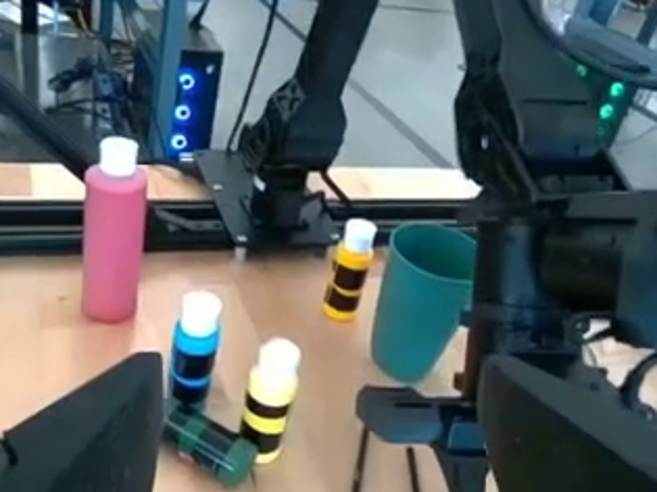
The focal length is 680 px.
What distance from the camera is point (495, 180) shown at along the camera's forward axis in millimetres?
398

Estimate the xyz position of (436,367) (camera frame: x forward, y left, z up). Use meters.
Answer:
(0.635, -0.099, -0.113)

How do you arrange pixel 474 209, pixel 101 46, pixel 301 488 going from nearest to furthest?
pixel 474 209 < pixel 301 488 < pixel 101 46

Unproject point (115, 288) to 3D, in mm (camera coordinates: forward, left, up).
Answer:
(565, 182, -36)

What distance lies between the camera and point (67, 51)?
8.964ft

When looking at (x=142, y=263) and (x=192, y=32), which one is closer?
(x=142, y=263)

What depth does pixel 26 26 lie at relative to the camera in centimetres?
280.8

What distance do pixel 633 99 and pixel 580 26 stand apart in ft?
1.701

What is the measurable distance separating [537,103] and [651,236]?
10.6 cm

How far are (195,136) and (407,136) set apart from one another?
1280mm

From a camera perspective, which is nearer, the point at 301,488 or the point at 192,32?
the point at 301,488

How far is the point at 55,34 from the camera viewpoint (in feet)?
9.241

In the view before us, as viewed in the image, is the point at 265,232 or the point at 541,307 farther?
the point at 265,232

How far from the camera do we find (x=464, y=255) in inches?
23.33

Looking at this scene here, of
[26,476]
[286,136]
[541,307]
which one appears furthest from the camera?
[286,136]

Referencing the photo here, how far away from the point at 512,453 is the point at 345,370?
0.514 meters

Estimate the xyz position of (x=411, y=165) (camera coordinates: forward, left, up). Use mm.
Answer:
(3116, -367, 359)

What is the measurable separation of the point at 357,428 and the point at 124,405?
0.486 meters

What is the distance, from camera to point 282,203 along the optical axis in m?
0.724

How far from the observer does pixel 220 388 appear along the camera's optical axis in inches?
21.59

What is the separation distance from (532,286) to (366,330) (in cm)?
28.5

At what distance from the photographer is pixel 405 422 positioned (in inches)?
15.11

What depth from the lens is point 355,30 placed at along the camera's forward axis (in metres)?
0.608
